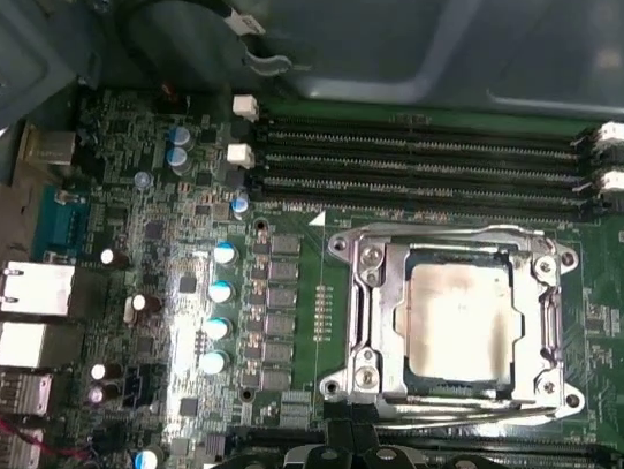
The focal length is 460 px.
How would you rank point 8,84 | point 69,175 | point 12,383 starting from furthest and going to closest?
point 69,175, point 12,383, point 8,84

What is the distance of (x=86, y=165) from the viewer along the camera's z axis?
0.18 metres

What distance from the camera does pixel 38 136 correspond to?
16.8 cm

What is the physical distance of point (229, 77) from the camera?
0.630 ft

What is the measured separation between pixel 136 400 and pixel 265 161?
0.335ft

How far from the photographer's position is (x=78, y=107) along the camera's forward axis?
0.651 feet

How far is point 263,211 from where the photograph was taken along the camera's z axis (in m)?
0.19

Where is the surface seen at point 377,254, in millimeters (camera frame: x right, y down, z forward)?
(26, 8, 182)

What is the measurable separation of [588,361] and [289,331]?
0.12 meters

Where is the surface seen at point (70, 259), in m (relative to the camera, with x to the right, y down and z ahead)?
(-0.096, 0.010, 0.183)

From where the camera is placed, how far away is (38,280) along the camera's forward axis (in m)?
0.15

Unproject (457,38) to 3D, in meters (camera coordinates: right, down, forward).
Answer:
(0.051, -0.069, 0.160)

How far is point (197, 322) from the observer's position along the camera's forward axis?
7.10 inches

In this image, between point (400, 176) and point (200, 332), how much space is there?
10.3 centimetres

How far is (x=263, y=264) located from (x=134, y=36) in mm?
95

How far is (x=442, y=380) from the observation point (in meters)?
0.17

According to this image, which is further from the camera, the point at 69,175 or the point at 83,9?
the point at 69,175

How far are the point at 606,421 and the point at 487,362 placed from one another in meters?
0.06

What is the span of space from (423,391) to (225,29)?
152 millimetres

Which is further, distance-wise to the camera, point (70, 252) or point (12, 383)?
point (70, 252)

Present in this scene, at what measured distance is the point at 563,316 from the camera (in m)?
0.18

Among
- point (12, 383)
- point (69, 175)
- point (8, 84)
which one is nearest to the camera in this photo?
point (8, 84)
